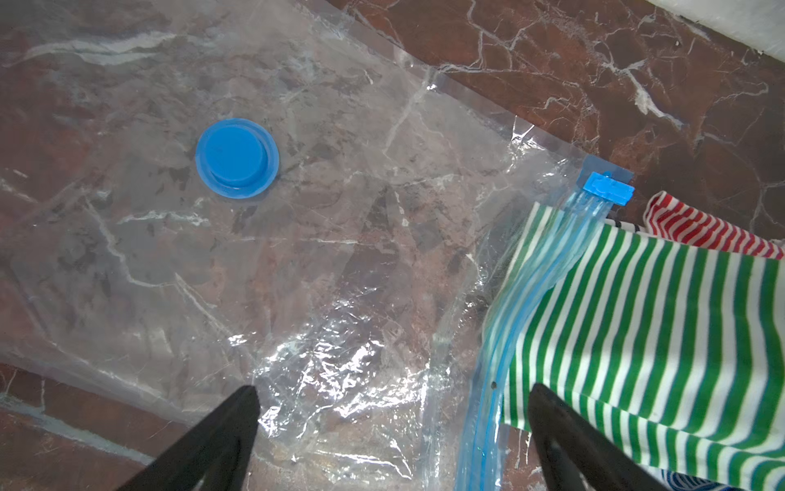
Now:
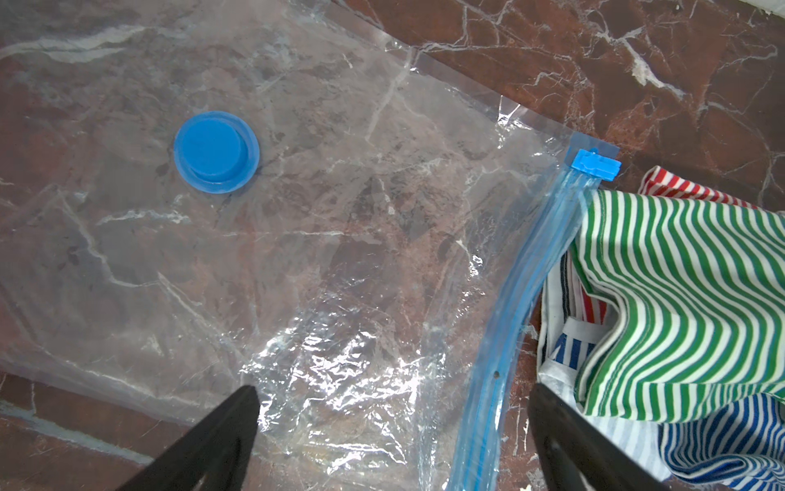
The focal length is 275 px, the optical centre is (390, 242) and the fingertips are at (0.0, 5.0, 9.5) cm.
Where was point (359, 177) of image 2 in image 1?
[375, 189]
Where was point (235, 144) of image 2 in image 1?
[257, 151]
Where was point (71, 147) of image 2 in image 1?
[96, 146]
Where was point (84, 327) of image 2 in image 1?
[97, 325]
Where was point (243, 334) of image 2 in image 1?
[256, 338]
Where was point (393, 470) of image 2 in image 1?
[398, 483]
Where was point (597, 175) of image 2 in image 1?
[609, 199]
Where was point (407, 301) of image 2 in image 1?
[417, 312]
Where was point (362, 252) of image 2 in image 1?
[375, 261]
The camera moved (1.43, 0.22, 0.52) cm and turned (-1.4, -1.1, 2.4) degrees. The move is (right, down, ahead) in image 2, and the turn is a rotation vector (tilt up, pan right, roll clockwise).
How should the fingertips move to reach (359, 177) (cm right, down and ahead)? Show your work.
Same point in image 1: (375, 189)
Lens distortion: small
With the camera's turn undone = (375, 189) rotated by (1.4, 1.1, -2.4) degrees = (378, 183)
Parallax in x = 378 - 359 = 19 px
Pixels from centre = 378 - 390 = -12 px
Depth = (focal length * move right - pixels from centre * move ahead) / parallax = (275 * 1.43 - (-12) * 0.52) / 19 = (393.25 - (-6.24)) / 19 = 399.49 / 19 = 21.0 cm
Right of the camera ≈ -2.4 cm
Down from the camera ≈ -4.6 cm
From the fingertips = (right, down, depth) - fingertips = (-2.4, -4.6, 21.0) - (0.0, 5.0, 9.5) = (-2.4, -9.6, 11.5) cm
Between the fingers? no
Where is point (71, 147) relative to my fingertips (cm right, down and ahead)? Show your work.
Same point in image 1: (96, 146)
Lens distortion: small
With the camera's turn undone = (96, 146) rotated by (1.4, 1.1, -2.4) degrees = (101, 153)
Parallax in x = 101 - 71 = 30 px
Pixels from centre = 101 - 390 = -289 px
Depth = (focal length * move right - pixels from centre * move ahead) / parallax = (275 * 1.43 - (-289) * 0.52) / 30 = (393.25 - (-150.28)) / 30 = 543.53 / 30 = 18.1 cm
Right of the camera ≈ -21.1 cm
Down from the camera ≈ -5.9 cm
From the fingertips = (right, down, depth) - fingertips = (-21.1, -5.9, 18.1) - (0.0, 5.0, 9.5) = (-21.1, -10.9, 8.6) cm
Between the fingers? no
